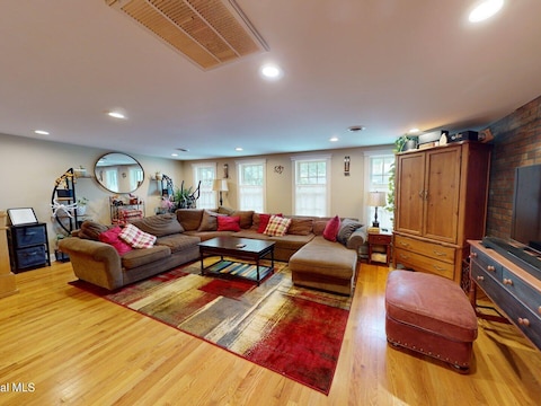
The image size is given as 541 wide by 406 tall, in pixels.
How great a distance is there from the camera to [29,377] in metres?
1.77

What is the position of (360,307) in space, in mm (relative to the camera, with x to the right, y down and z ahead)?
(1046, 1175, 2282)

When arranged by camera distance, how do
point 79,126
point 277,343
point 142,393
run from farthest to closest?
point 79,126, point 277,343, point 142,393

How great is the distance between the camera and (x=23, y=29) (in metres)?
1.38

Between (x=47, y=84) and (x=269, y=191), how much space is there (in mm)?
3995

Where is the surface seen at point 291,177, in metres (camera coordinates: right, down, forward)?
(0.60, -0.62, 5.14)

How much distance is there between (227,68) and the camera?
62.9 inches

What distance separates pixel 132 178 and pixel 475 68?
21.1 ft

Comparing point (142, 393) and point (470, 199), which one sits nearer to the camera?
point (142, 393)

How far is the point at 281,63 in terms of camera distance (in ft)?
4.87

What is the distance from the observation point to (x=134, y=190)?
226 inches

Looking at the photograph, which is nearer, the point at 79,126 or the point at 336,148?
the point at 79,126

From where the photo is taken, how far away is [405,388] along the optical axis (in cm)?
132

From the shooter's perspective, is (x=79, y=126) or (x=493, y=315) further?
(x=79, y=126)

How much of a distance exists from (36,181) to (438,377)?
6.33m

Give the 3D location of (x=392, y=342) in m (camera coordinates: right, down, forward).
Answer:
(1.04, 1.16, 1.65)

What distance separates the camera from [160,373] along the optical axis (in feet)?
5.48

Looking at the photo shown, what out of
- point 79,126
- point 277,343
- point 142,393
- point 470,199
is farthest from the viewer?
point 79,126

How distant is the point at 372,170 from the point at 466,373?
11.4 ft

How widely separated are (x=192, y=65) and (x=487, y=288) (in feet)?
9.52

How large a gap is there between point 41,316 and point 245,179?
4195mm

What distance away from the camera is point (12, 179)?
4214mm

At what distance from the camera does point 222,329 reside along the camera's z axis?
2095 millimetres
